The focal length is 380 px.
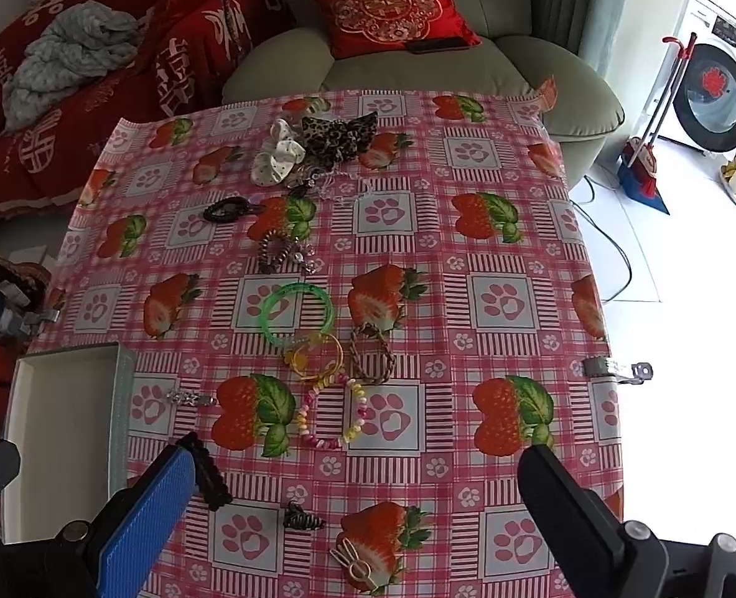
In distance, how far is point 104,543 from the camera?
5.6 centimetres

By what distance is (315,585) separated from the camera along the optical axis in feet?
0.88

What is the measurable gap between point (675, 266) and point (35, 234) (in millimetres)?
2644

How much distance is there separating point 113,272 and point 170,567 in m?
0.39

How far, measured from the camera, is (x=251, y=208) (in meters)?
0.48

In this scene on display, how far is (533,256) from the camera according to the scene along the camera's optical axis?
42.3 cm

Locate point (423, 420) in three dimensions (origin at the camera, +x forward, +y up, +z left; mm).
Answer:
(339, -112, -52)

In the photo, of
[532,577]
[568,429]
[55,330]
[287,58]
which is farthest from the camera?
[287,58]

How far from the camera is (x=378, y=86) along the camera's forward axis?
0.78 meters

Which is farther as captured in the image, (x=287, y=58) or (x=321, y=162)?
(x=287, y=58)

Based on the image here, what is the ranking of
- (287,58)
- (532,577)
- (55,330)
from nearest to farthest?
(532,577) < (55,330) < (287,58)

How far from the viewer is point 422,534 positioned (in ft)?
0.94

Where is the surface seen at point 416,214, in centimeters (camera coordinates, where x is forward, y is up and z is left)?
(45.4, 10.2, -5.9)

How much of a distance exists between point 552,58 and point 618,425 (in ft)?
3.14

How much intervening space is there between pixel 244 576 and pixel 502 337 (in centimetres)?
34.8

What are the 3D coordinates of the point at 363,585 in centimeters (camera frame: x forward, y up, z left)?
(26.4, -24.6, 0.2)

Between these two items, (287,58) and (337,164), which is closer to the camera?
(337,164)

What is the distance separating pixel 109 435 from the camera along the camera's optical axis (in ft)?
1.00

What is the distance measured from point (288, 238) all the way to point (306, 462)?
0.25 meters

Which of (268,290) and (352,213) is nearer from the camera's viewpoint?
(268,290)

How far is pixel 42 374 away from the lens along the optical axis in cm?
37.4

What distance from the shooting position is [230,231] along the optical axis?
46.2cm

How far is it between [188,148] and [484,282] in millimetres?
521
